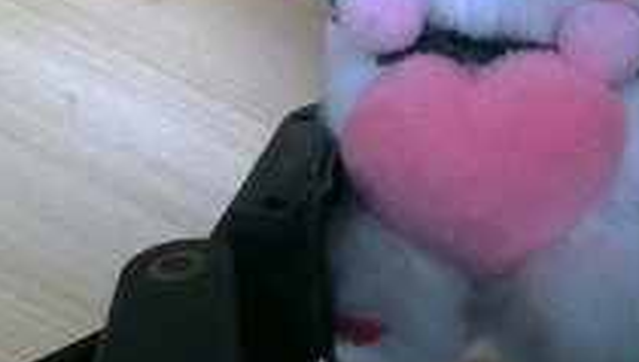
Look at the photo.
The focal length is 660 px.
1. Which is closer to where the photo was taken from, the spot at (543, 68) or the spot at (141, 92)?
spot at (543, 68)
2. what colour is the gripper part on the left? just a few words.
black or very dark
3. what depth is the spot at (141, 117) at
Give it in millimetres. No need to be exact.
145
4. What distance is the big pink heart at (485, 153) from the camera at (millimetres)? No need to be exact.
63
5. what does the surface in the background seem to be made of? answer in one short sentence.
it looks like light wood.
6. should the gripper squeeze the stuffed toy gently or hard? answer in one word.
gently
